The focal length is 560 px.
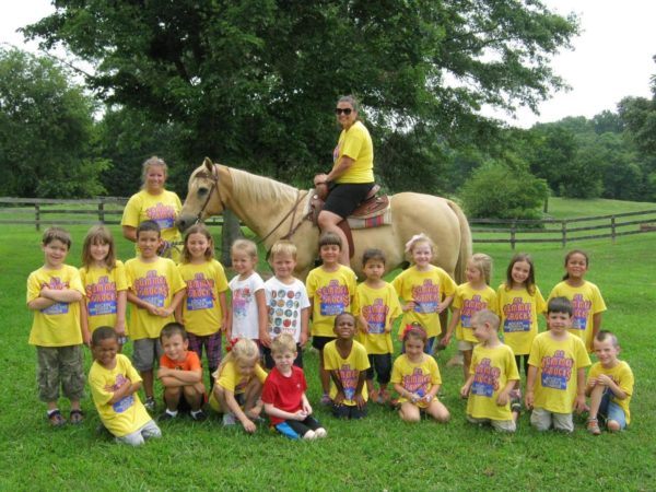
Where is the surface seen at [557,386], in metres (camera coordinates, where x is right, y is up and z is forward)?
(1.75, -1.07, 4.30)

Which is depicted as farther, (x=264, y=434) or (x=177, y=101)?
(x=177, y=101)

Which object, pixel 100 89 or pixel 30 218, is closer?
pixel 100 89

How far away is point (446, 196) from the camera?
2009 cm

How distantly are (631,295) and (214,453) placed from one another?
30.7ft

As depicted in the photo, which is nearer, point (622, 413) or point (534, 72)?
point (622, 413)

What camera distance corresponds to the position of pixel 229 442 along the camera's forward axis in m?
3.99

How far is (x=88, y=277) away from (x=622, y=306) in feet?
28.6

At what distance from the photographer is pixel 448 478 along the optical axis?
357 centimetres

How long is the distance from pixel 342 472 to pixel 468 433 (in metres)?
1.19

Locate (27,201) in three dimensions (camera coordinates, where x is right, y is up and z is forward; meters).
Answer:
(-10.74, 1.59, 20.17)

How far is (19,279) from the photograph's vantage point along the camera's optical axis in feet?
37.0

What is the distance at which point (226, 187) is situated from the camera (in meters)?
6.01

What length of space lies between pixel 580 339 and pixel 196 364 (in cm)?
300

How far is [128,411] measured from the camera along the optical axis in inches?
159

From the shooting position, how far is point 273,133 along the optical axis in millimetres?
11531

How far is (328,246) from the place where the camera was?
15.6ft

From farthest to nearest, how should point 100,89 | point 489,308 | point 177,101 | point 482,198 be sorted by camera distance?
point 482,198 → point 100,89 → point 177,101 → point 489,308

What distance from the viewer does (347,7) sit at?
1235cm

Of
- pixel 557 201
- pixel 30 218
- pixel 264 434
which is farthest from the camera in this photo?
pixel 557 201

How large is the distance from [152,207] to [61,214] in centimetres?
2283

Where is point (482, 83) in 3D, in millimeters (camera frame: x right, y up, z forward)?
(5118, 5371, 18641)

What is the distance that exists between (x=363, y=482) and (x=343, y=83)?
941 cm
